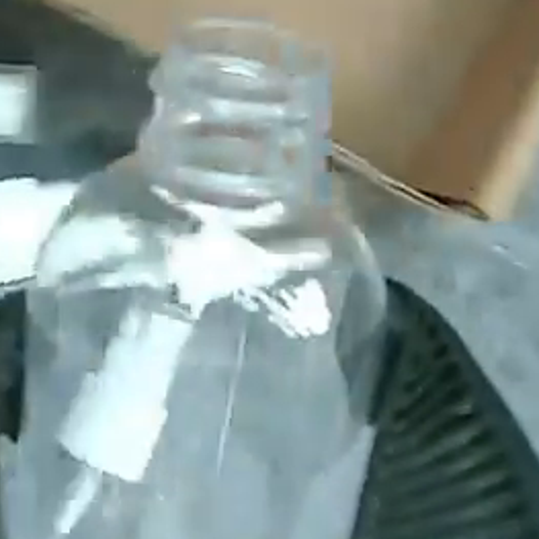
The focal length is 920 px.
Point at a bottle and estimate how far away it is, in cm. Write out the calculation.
Pixel: (208, 292)
Edge pixels: (29, 319), (379, 343)
Apparent size = √((379 - 29)² + (343 - 319)²) = 351 px
Real size ≈ 4.4 cm
Depth = focal length · real size / apparent size = 920 · 4.4 / 351 = 11.5 cm
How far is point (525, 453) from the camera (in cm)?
9.2
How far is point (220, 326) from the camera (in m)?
0.113
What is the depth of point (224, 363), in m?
0.114
